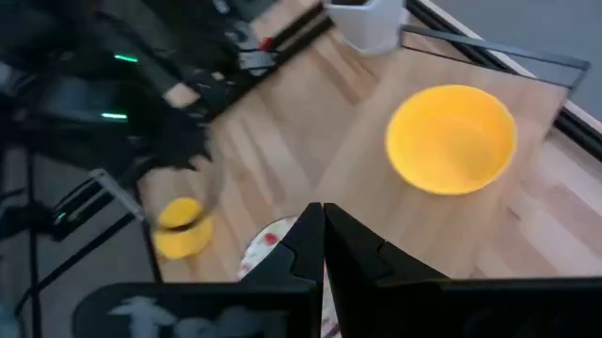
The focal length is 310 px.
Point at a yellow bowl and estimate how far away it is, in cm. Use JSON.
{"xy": [453, 139], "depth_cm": 33.0}
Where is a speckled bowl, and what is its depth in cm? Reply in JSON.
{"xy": [266, 242], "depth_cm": 32.1}
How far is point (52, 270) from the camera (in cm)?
207.2
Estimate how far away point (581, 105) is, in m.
0.444
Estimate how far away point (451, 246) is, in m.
0.322
